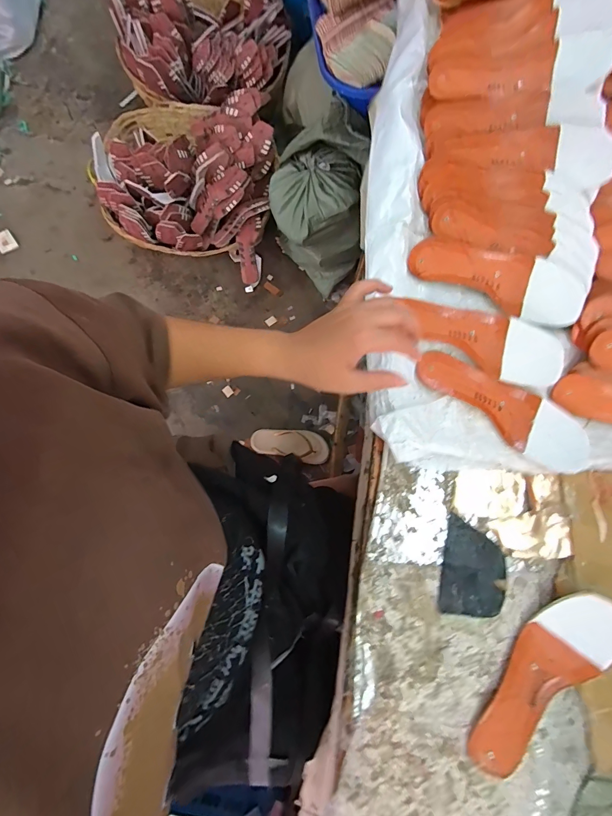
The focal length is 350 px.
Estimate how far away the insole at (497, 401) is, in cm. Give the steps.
Opposite edges: (424, 354), (587, 462)
True span ≈ 25.7 cm
Apparent span = √((587 - 424)² + (462 - 354)²) = 196 px
Depth = focal length × true span / apparent span = 350 × 25.7 / 196 = 45.9 cm
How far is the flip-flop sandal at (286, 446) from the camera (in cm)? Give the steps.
Opposite edges: (251, 435), (329, 452)
True span ≈ 26.0 cm
Apparent span = √((329 - 251)² + (452 - 435)²) = 80 px
Depth = focal length × true span / apparent span = 350 × 26.0 / 80 = 113.8 cm
